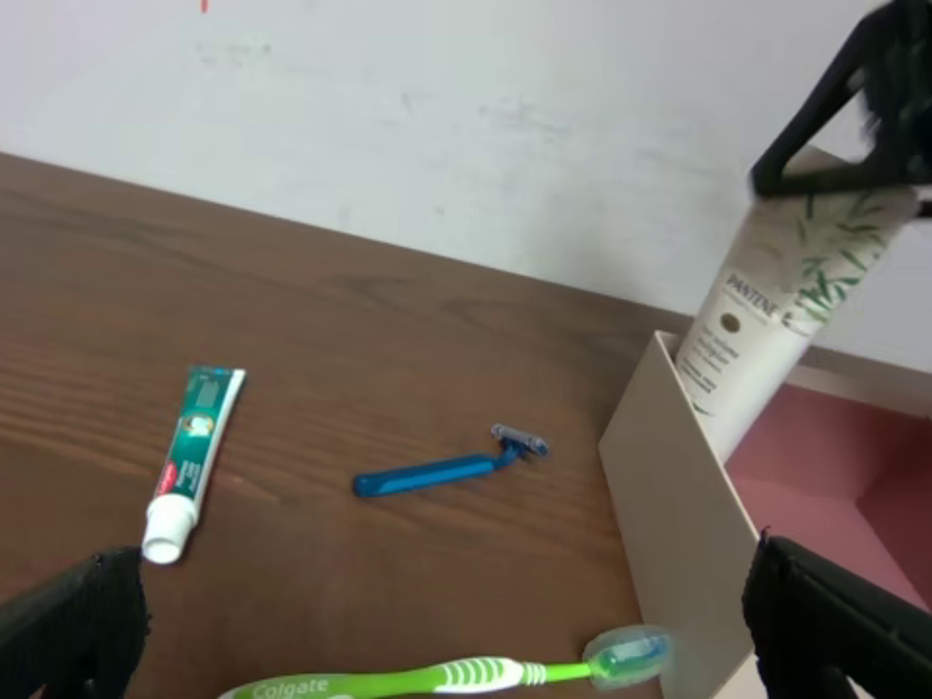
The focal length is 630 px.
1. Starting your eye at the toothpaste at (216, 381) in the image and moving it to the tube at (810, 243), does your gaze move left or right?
right
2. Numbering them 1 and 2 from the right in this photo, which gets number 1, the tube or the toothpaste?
the tube
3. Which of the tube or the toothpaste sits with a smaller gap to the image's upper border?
the tube
